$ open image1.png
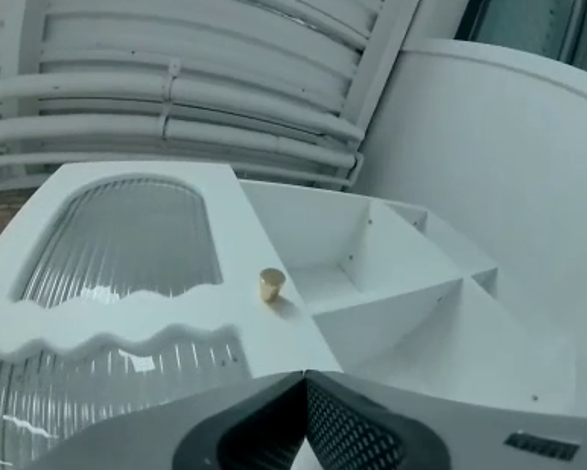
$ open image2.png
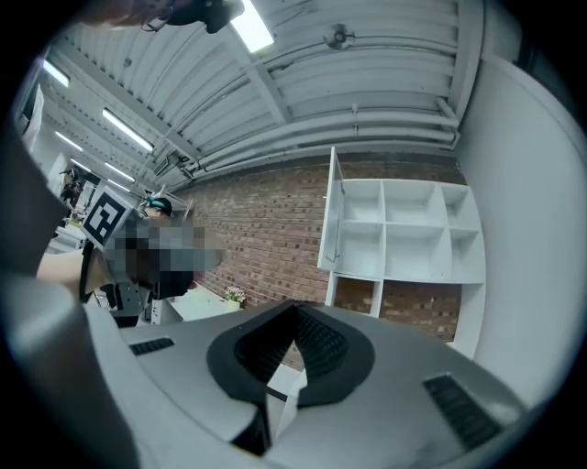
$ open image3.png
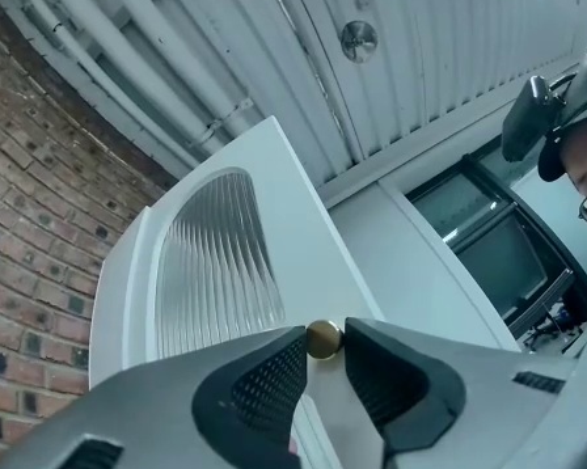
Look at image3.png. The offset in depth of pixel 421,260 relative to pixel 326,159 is -16.2 inches.
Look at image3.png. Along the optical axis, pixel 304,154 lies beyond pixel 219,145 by 23.7 inches.
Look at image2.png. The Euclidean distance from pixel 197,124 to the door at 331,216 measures 99.2 inches.
